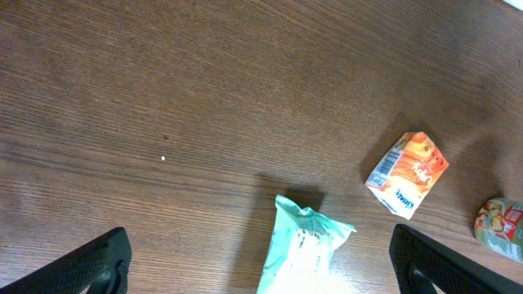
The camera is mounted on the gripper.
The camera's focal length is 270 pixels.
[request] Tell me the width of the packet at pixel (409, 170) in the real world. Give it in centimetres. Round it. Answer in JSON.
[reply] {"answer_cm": 6}
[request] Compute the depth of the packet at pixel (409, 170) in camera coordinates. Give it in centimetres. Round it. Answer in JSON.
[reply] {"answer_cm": 26}
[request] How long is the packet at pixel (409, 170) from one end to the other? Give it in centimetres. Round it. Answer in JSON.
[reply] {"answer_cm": 8}
